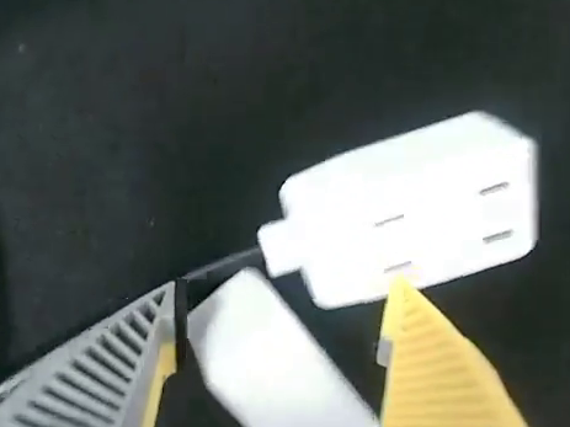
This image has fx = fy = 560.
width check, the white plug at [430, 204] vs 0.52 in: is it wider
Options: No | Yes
Yes
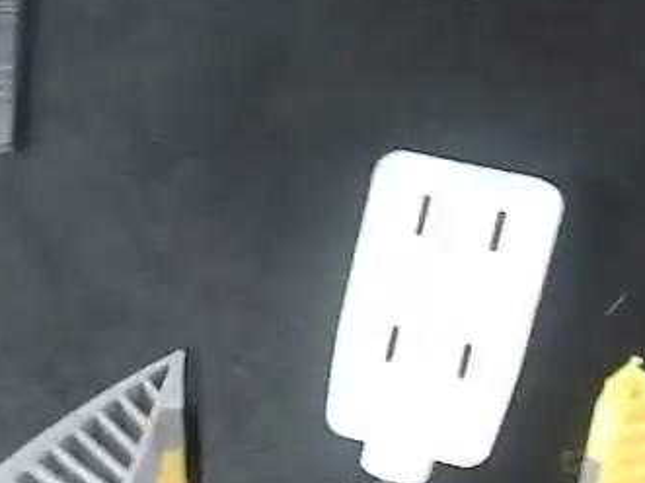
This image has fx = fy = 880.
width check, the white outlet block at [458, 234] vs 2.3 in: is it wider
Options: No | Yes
No
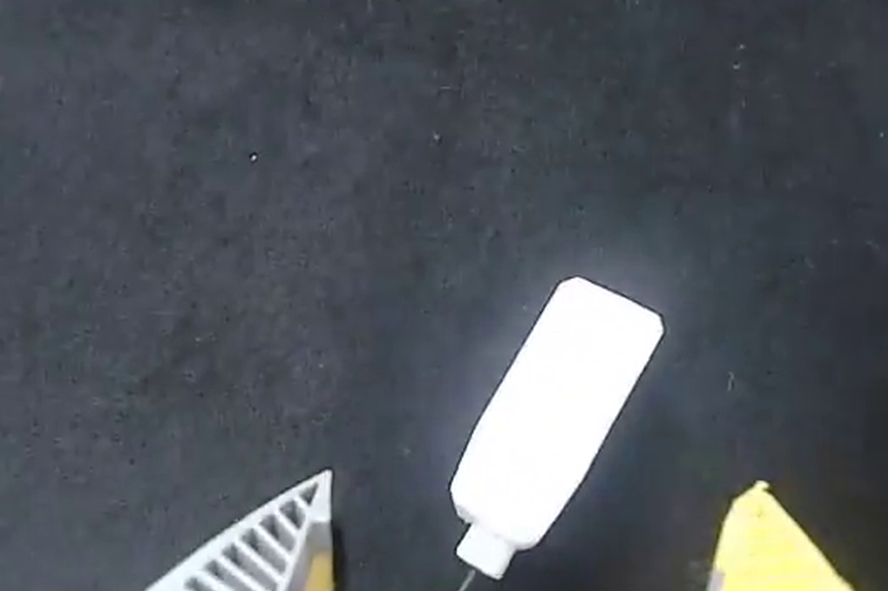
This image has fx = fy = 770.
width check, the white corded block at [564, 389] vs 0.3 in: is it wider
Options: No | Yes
Yes
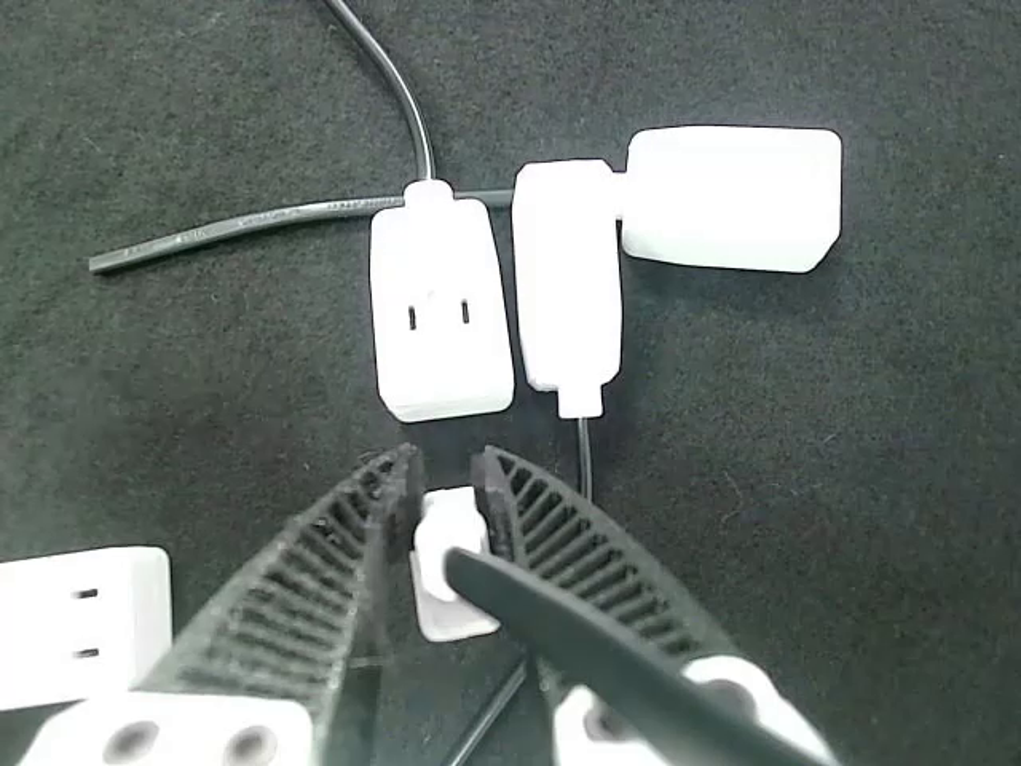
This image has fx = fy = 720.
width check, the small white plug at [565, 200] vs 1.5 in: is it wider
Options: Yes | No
No
